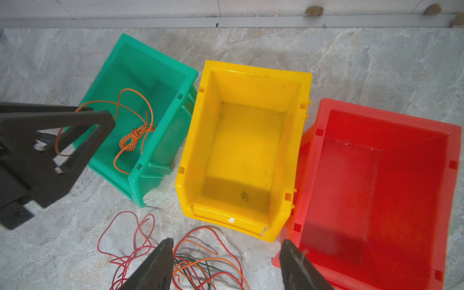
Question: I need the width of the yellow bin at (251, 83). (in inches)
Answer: 4.8 inches.

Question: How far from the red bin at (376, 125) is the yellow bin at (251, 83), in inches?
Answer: 5.5 inches.

